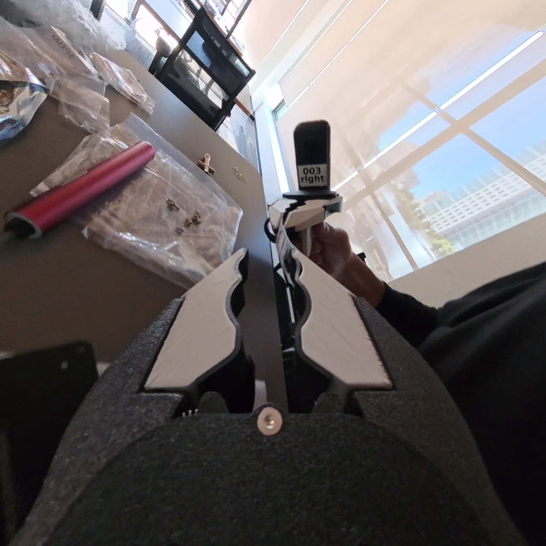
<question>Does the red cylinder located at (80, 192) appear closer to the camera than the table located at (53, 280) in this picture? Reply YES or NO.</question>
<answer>NO</answer>
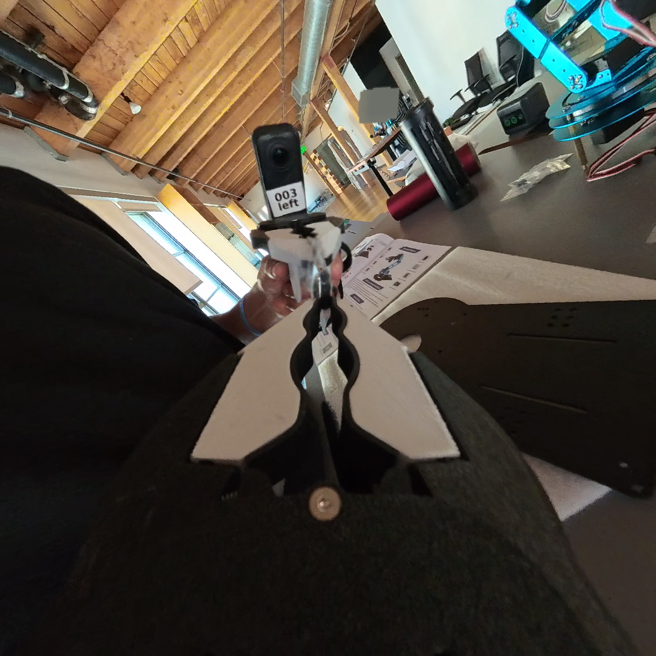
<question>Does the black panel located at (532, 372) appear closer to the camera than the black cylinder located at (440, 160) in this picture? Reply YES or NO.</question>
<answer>YES</answer>
